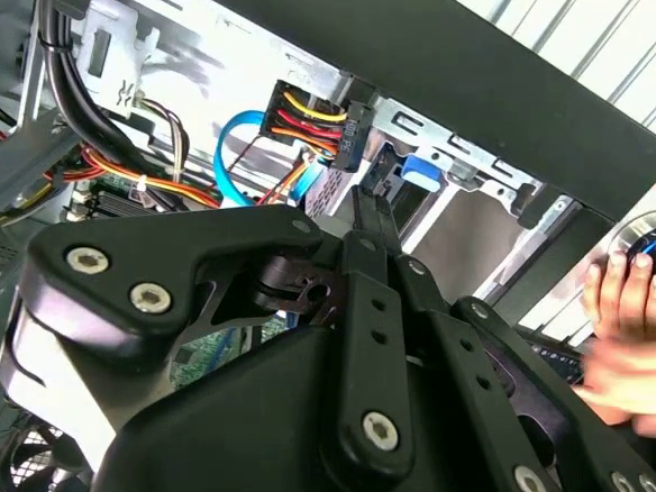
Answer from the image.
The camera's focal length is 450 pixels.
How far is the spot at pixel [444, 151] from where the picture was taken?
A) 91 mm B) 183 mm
B)
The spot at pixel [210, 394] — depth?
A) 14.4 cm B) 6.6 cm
B)
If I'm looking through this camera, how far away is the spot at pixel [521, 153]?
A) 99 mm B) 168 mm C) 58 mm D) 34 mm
B)
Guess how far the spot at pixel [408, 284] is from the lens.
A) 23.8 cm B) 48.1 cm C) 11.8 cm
C)
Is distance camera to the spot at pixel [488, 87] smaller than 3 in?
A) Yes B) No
B)
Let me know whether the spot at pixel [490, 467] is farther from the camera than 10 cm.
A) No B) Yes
A)
